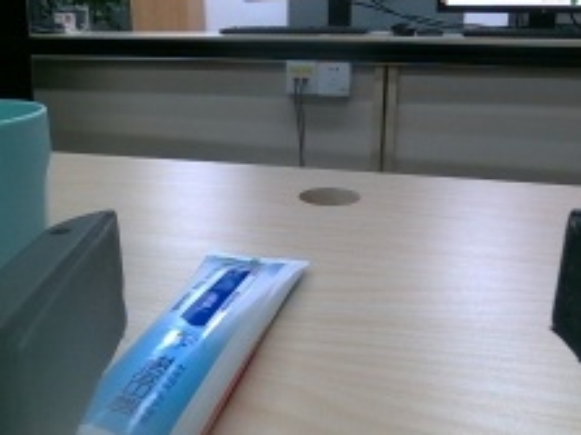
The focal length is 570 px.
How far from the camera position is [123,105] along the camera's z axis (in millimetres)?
1596

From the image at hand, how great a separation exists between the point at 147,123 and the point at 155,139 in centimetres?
4.9

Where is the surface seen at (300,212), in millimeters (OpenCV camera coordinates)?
(8, -4, 419)

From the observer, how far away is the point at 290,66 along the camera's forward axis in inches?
57.32

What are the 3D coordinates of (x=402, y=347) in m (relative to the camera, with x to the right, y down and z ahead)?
(0.049, 0.057, 0.248)

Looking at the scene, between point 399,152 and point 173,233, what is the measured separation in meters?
1.18

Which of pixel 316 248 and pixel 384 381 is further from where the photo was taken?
pixel 316 248

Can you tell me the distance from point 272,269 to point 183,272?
2.37 inches

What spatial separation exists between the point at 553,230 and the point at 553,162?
3.728ft

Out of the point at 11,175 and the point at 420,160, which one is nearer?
the point at 11,175

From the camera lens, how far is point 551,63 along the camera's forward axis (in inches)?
39.50

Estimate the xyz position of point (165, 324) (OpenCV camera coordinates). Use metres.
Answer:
(-0.045, 0.039, 0.207)

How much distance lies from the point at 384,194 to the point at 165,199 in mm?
175

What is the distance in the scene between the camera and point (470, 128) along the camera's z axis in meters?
1.42

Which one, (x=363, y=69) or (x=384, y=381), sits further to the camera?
(x=363, y=69)

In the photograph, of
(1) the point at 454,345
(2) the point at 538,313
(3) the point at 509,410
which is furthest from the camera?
(2) the point at 538,313

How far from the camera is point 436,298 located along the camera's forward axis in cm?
29.1

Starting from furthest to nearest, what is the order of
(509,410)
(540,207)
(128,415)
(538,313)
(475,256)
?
(540,207), (475,256), (538,313), (509,410), (128,415)

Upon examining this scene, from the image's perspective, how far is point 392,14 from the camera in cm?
177.1

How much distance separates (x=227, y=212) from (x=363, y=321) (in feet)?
0.58

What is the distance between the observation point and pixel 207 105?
5.065 feet

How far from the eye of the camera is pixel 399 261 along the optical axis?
0.34m

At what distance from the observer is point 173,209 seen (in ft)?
1.39
